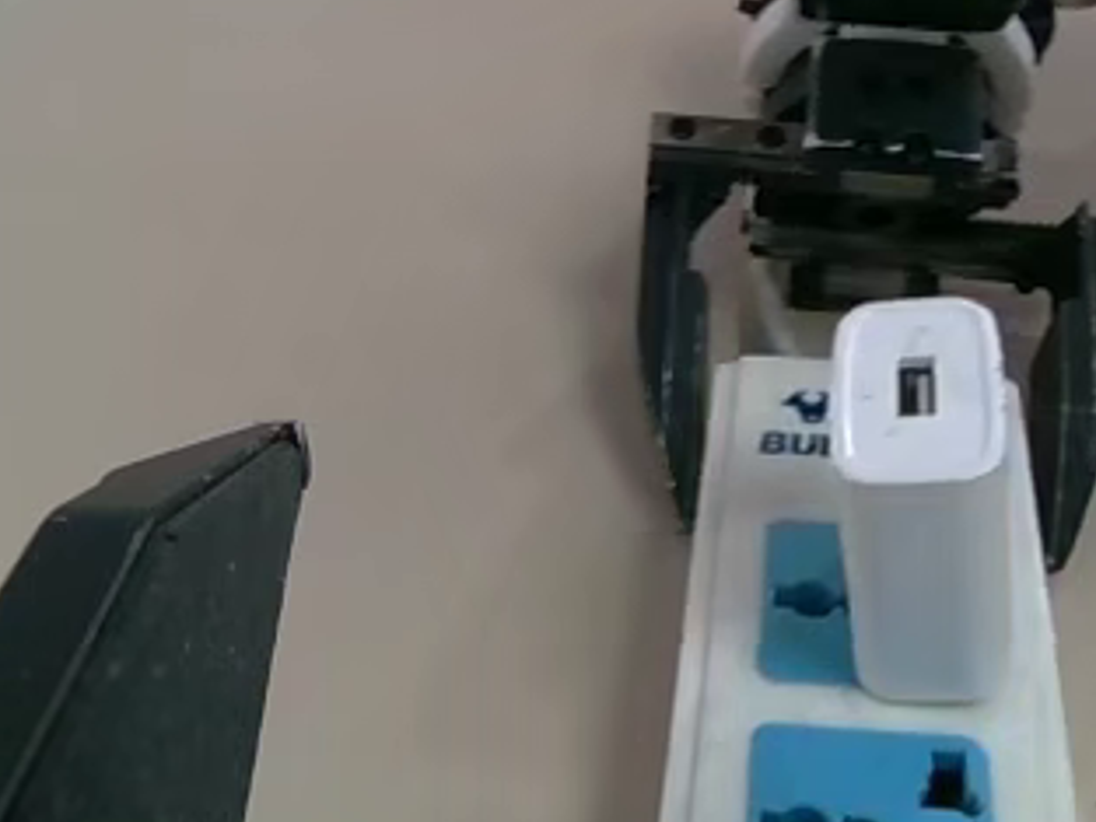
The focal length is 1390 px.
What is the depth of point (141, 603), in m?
0.073
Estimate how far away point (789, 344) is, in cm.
31.0
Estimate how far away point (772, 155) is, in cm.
28.8
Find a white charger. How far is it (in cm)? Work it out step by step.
Position in the image: (919, 390)
Edge pixels: (912, 303), (946, 700)
Span in pixels = √((946 - 912)² + (700 - 303)²) = 398 px
Physical span ≈ 5.7 cm
Depth = focal length · physical span / span in pixels = 1390 · 5.7 / 398 = 19.9 cm
